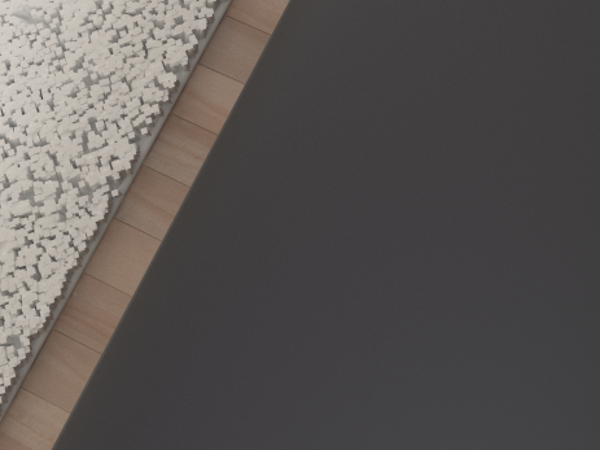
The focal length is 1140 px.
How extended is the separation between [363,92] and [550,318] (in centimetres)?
28

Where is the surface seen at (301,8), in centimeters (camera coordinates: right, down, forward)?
(0, -23, 118)

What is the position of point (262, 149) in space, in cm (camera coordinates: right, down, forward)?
(-4, -8, 114)

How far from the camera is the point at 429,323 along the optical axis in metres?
1.09

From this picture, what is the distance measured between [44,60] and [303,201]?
0.67 metres

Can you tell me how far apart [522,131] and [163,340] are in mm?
402

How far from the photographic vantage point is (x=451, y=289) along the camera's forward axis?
43.1 inches

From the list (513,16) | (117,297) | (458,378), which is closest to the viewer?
(458,378)

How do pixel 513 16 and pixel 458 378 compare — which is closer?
pixel 458 378

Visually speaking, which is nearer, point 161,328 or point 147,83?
point 161,328

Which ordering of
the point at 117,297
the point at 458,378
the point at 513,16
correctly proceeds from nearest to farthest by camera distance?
the point at 458,378 → the point at 513,16 → the point at 117,297

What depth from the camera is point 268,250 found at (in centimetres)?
111

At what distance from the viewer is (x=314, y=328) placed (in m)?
1.09

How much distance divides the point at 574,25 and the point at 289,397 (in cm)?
47

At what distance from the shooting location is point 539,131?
112 cm

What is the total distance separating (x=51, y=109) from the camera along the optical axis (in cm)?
163

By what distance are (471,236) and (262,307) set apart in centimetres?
21

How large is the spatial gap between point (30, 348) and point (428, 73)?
718mm

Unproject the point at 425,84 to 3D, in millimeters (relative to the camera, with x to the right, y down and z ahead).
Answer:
(127, -141, 1141)

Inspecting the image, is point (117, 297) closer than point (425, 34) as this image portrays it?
No

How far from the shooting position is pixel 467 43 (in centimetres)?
115

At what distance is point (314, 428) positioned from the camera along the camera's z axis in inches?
42.3

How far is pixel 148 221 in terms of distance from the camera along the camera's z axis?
1.62 metres
